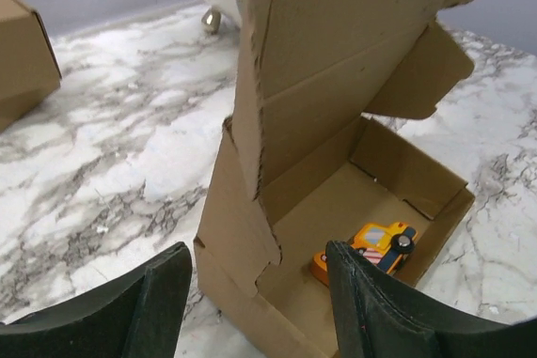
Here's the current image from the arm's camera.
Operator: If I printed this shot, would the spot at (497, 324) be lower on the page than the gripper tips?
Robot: yes
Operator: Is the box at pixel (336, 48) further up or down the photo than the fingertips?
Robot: up
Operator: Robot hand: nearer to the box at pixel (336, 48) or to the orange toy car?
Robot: the box
